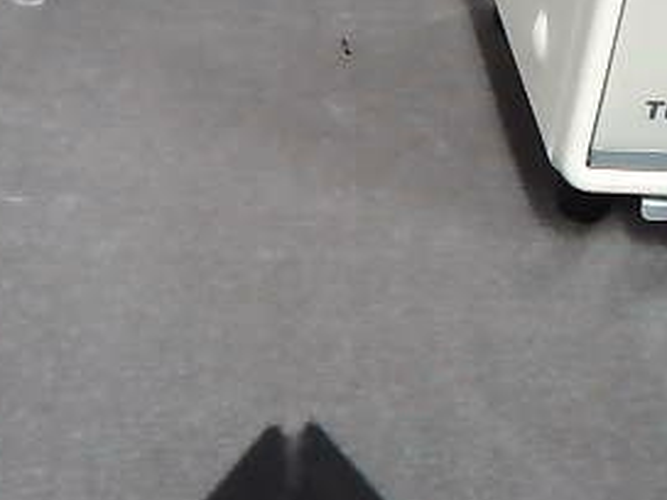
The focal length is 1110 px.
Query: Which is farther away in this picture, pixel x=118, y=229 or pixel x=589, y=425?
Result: Pixel x=118, y=229
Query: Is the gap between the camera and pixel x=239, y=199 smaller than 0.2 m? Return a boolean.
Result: False
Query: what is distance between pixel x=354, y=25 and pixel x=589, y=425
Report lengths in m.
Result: Around 0.247 m
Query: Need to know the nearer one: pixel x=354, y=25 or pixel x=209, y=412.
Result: Pixel x=209, y=412
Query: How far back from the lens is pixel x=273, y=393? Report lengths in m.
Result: Around 0.300 m
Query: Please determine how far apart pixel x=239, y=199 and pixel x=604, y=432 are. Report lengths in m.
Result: Around 0.142 m
